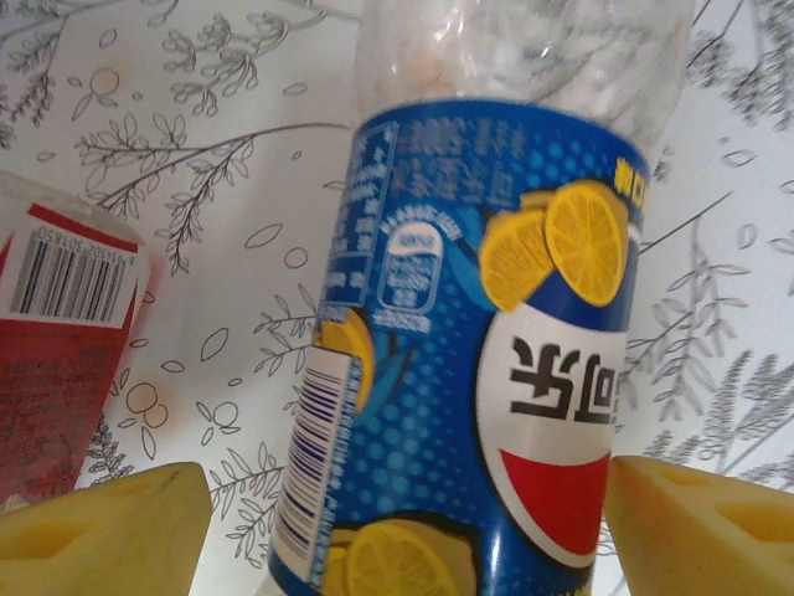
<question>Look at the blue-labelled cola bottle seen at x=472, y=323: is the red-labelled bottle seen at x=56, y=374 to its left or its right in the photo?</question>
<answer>left</answer>
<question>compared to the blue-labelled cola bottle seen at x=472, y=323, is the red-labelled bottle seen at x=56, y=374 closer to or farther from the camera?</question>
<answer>farther</answer>
